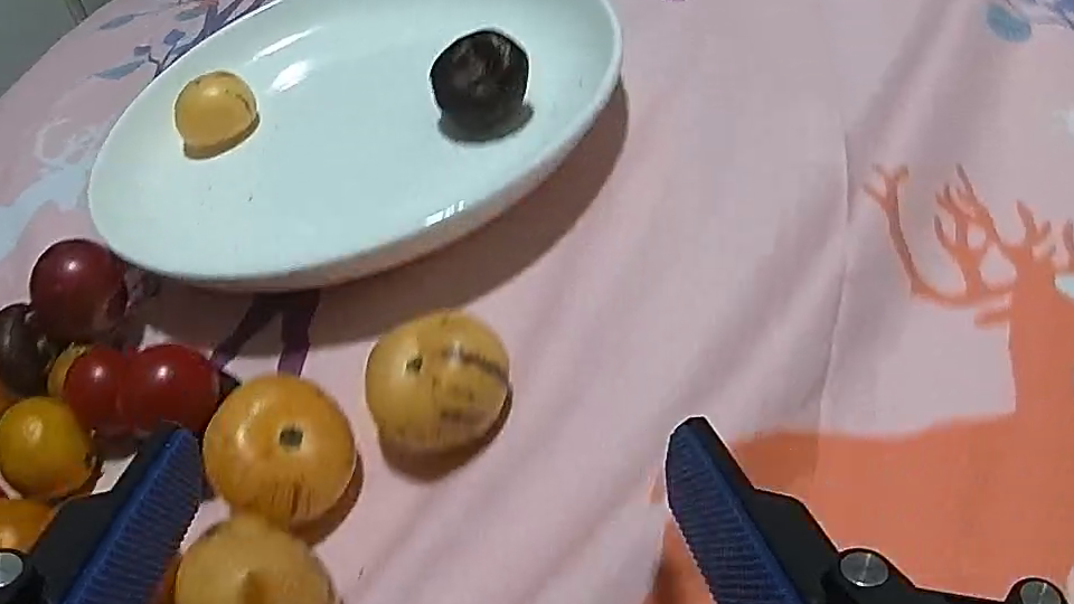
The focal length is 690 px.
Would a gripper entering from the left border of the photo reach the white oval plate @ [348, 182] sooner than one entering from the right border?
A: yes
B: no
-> A
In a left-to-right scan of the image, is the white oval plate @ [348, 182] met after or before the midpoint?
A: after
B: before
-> B
